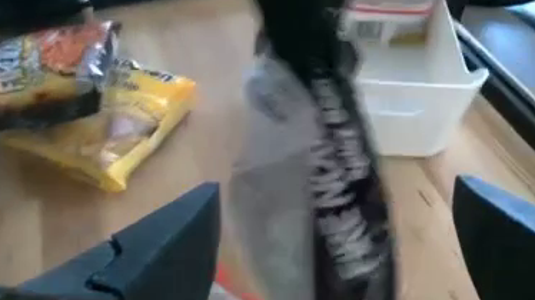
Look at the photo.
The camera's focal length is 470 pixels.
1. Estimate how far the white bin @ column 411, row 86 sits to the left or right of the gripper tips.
Right by 6.4 centimetres
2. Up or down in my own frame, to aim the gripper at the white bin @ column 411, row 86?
Down
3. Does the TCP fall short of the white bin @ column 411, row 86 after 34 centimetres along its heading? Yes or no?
No
